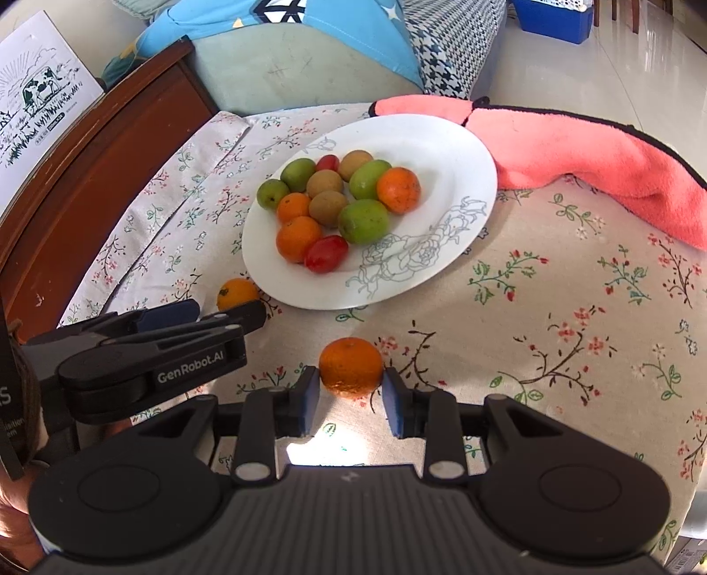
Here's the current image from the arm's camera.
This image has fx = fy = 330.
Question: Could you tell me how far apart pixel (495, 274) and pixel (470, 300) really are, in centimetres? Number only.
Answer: 2.4

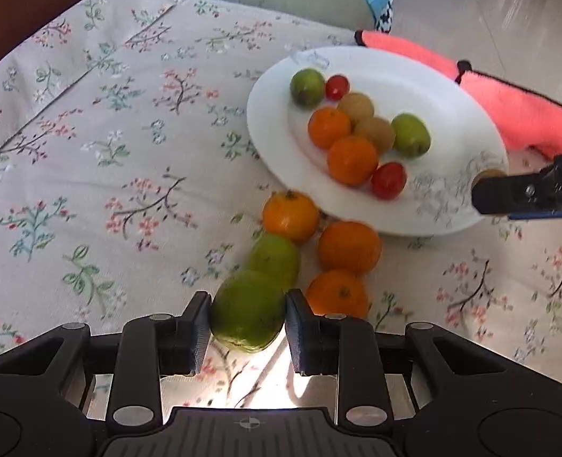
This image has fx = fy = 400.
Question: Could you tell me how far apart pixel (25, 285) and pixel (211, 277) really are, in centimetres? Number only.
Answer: 10.9

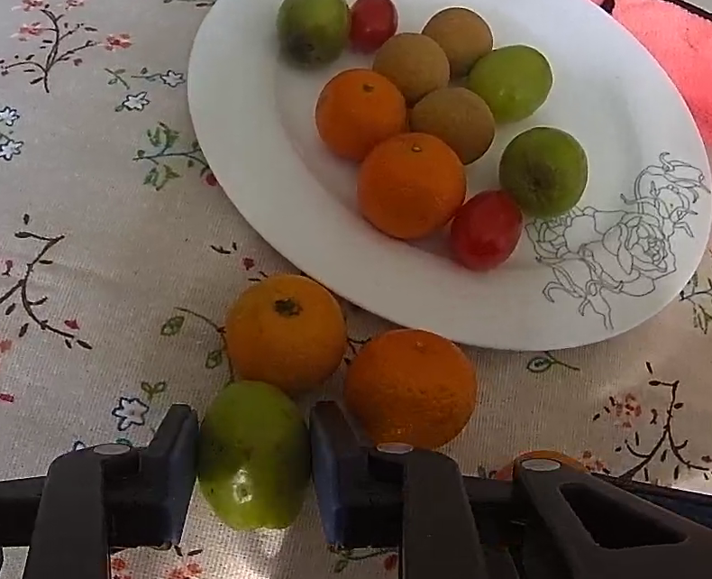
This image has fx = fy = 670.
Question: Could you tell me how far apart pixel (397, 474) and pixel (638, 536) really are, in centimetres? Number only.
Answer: 4.0

